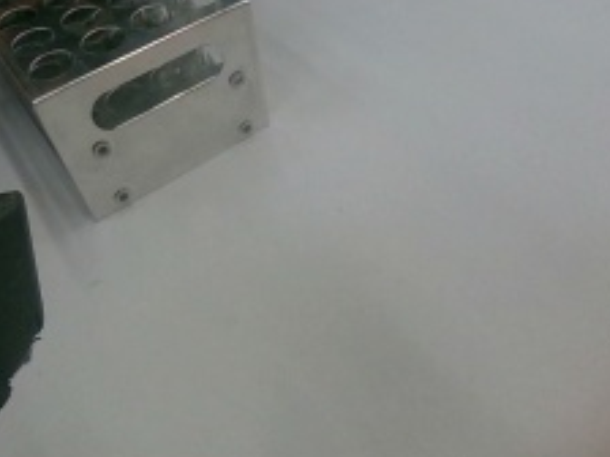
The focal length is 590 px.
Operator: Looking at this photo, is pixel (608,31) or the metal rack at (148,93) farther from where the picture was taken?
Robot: Pixel (608,31).
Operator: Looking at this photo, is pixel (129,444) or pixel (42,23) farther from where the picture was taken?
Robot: Pixel (42,23).
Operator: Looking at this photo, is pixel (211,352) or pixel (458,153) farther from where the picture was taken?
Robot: Pixel (458,153).
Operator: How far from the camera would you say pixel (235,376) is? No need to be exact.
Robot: About 22 cm.
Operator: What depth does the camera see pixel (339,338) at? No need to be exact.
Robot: About 23 cm.
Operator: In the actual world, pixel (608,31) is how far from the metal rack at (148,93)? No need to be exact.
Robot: About 26 cm.
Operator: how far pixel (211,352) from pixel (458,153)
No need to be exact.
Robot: About 15 cm.
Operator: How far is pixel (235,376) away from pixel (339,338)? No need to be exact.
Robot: About 4 cm.
